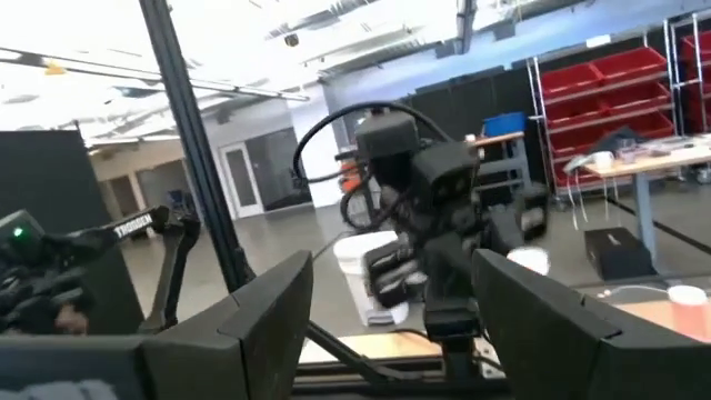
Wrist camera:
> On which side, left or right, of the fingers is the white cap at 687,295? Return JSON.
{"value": "right"}
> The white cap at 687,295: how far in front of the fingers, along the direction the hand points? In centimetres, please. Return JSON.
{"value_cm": 19.6}
